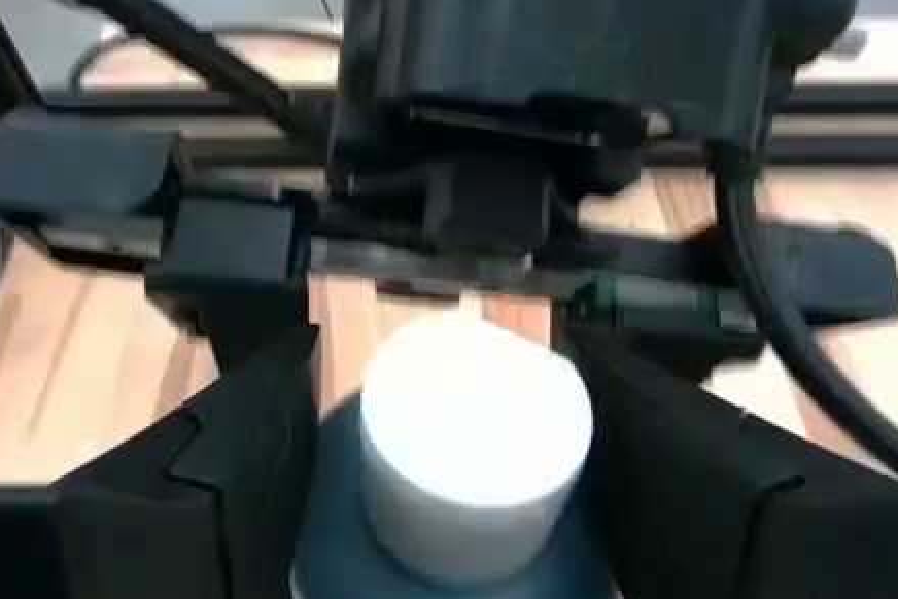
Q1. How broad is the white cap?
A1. 2.4 cm.

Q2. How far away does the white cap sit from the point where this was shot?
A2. 7.6 cm.

